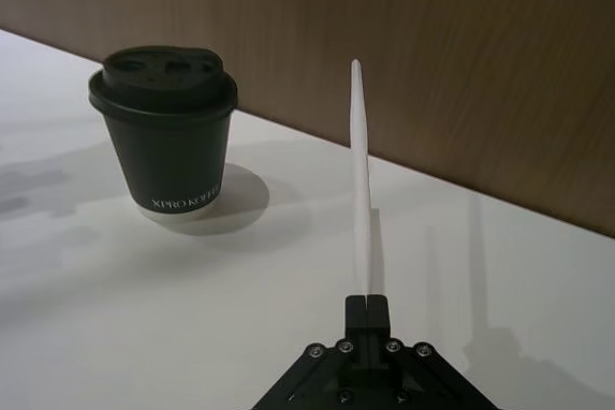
To grasp the black paper cup located at (x=166, y=100), what opening width is needed?
A) 84 millimetres
B) 150 millimetres
Answer: A
How far away does the black paper cup located at (x=166, y=100) sit from the point where this was shot?
A) 242 millimetres
B) 107 millimetres
C) 161 millimetres
Answer: A
